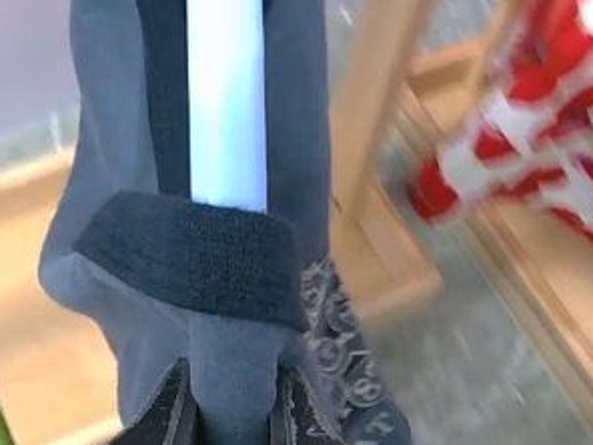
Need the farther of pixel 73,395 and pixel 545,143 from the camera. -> pixel 73,395
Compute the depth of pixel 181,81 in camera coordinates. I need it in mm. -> 152
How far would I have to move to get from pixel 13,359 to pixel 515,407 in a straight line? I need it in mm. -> 399
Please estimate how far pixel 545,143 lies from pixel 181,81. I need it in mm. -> 356
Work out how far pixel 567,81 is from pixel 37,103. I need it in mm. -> 474
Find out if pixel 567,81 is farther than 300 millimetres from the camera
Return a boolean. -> true
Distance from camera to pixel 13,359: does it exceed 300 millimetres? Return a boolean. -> true
